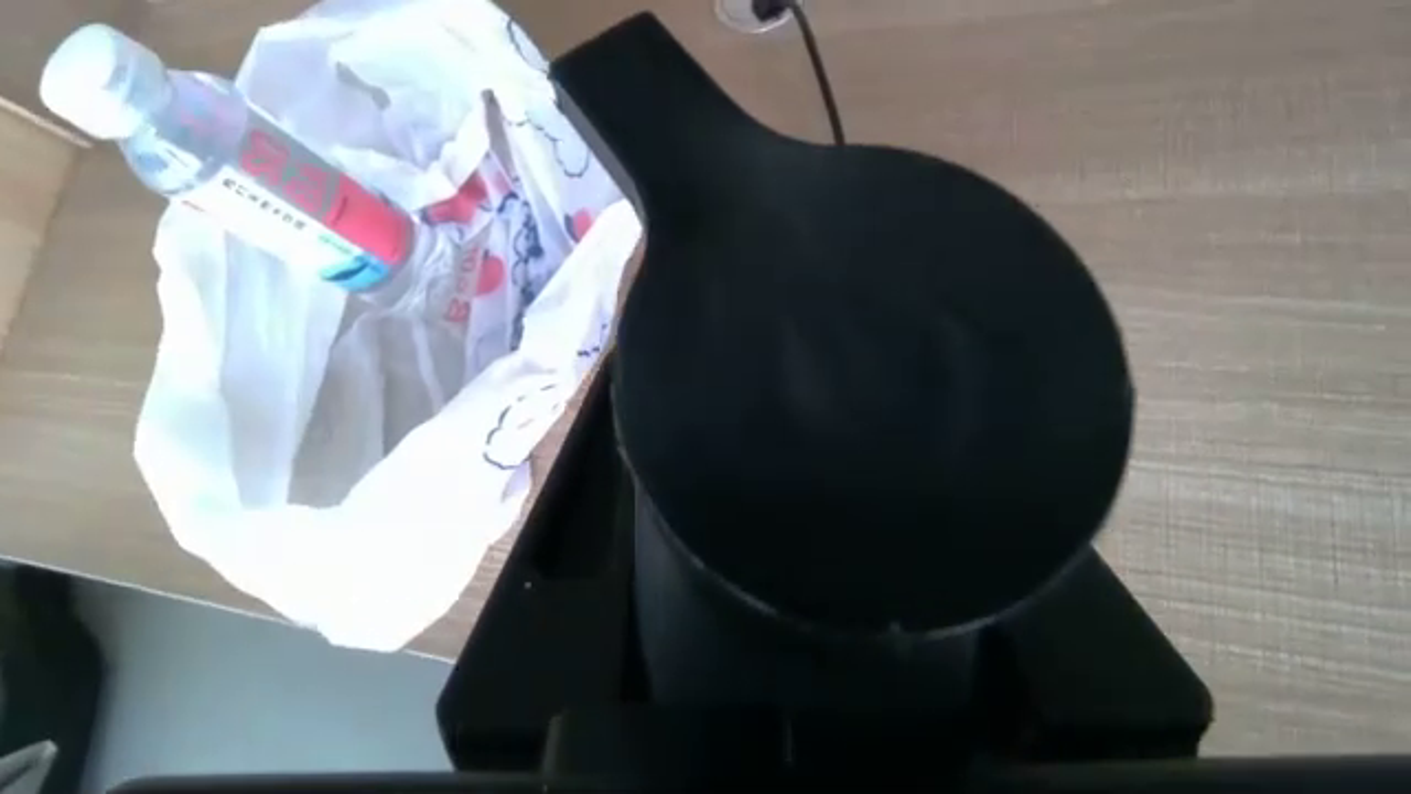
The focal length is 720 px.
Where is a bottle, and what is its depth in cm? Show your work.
Pixel: (212, 155)
Endpoints: (199, 208), (265, 117)
Size in the image = √((265 - 199)² + (208 - 117)²) = 112 px
Actual size ≈ 5.0 cm
Distance = focal length · actual size / size in the image = 720 · 5.0 / 112 = 32.1 cm
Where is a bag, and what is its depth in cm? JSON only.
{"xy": [345, 420], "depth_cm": 43.2}
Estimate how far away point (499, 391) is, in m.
0.326
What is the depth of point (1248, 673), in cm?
27.0
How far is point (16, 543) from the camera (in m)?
0.490
